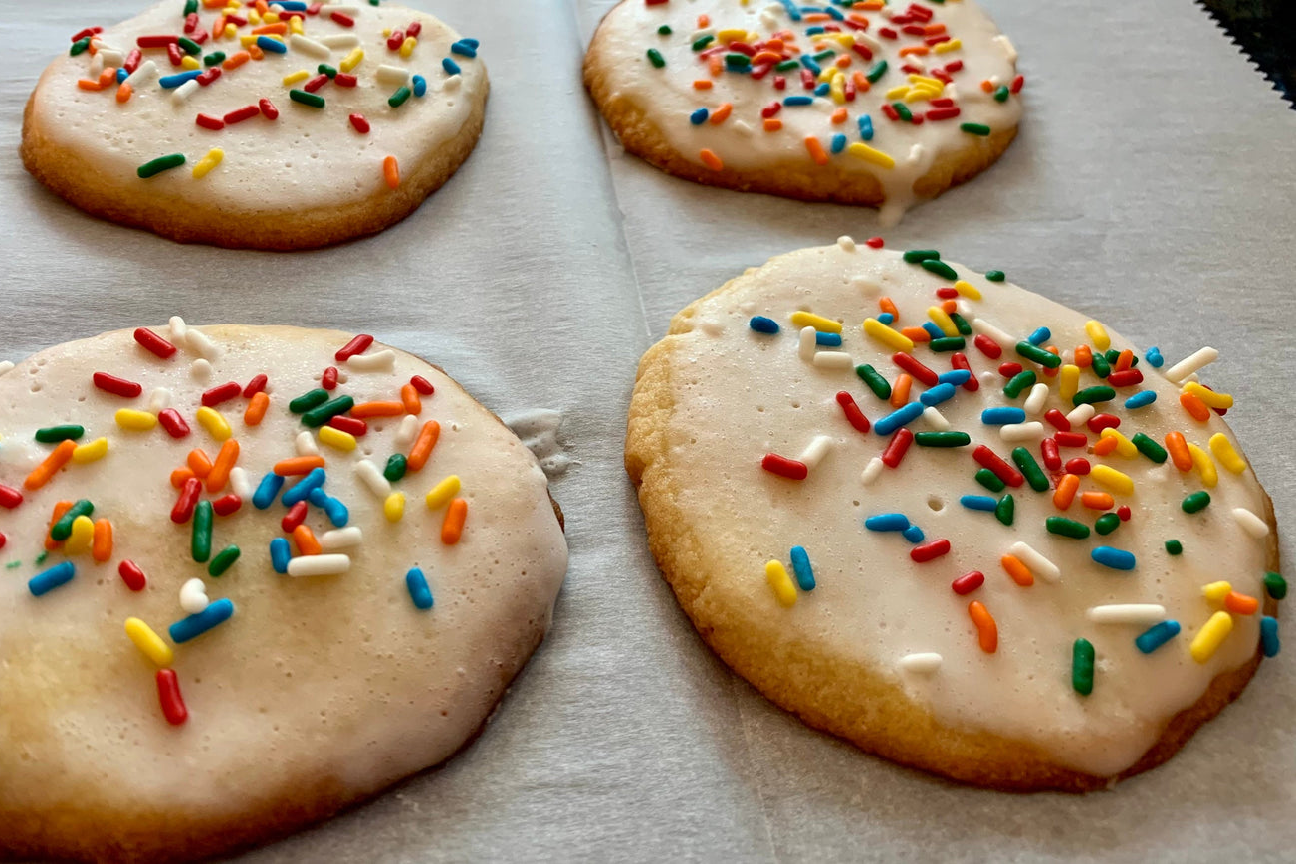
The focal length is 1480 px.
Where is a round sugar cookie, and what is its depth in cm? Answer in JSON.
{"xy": [956, 515], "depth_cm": 16.0}
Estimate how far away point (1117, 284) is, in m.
0.200
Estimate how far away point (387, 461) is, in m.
0.162
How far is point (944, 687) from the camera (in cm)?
14.8
